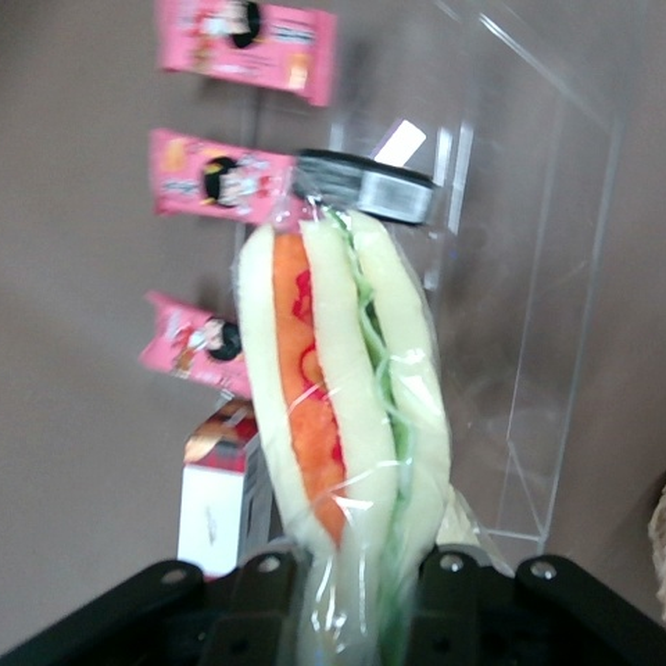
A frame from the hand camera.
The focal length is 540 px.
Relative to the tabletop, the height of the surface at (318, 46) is 60 mm.
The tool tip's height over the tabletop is 275 mm.
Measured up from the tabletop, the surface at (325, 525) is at 312 mm.
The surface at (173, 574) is 328 mm above the tabletop.
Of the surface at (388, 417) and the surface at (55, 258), the surface at (388, 417) is higher.
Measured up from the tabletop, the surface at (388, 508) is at 309 mm.
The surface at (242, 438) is 97 mm above the tabletop.
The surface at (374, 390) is 296 mm above the tabletop.
